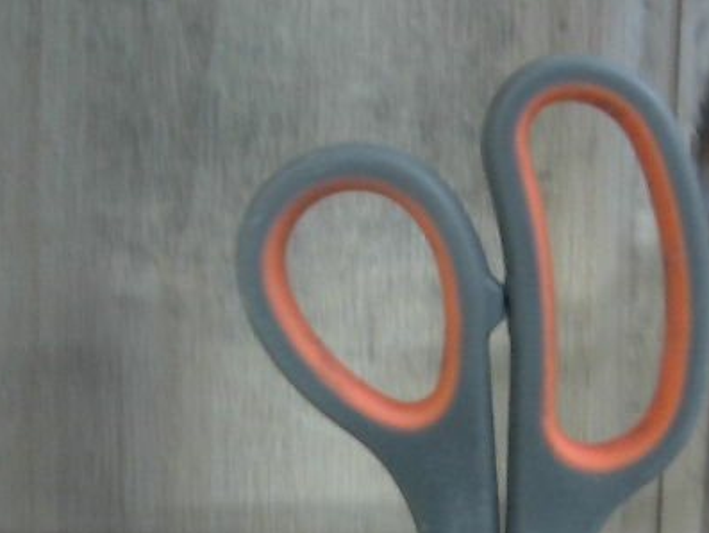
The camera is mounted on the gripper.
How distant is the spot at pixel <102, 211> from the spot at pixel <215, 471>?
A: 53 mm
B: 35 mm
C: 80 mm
C

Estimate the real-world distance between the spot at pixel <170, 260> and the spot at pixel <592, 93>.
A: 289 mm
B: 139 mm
B

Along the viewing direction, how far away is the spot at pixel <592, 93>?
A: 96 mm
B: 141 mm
B

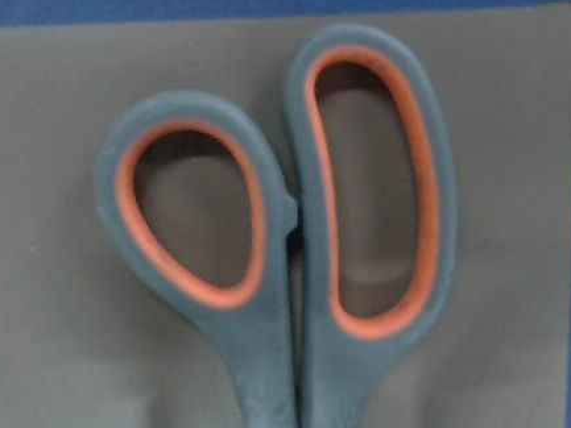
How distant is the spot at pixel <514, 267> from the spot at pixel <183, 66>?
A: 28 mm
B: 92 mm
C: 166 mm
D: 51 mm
B

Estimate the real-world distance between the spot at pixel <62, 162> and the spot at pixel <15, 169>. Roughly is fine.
11 mm

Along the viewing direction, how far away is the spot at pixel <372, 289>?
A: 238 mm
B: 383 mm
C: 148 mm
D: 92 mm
C

